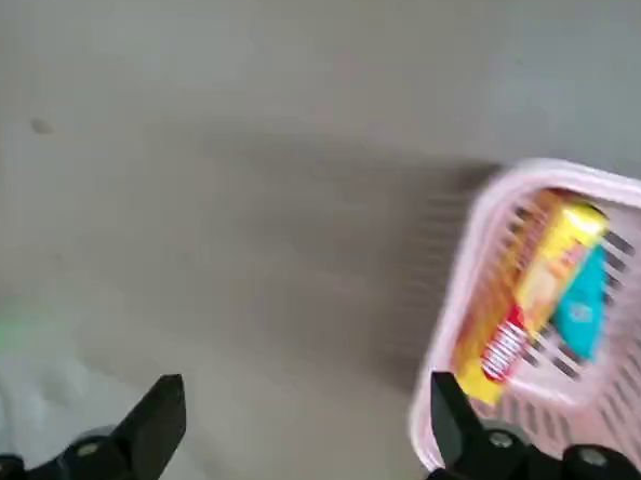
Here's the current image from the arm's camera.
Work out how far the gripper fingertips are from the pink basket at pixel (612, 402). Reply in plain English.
About 15.4 in.

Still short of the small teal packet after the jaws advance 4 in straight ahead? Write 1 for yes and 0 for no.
1

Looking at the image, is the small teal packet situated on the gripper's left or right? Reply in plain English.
Right.

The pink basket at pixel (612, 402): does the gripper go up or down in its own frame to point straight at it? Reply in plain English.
You'd move down.

